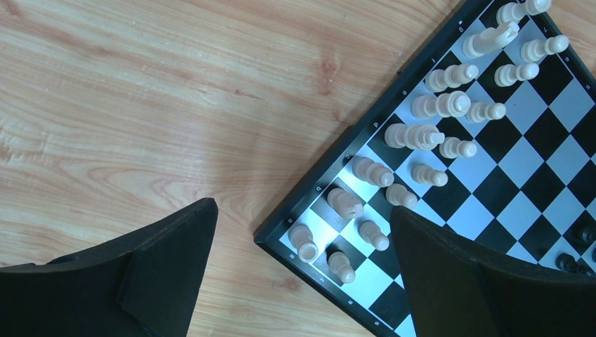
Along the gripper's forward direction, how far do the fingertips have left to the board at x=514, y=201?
6.3 cm
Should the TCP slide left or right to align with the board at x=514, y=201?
right
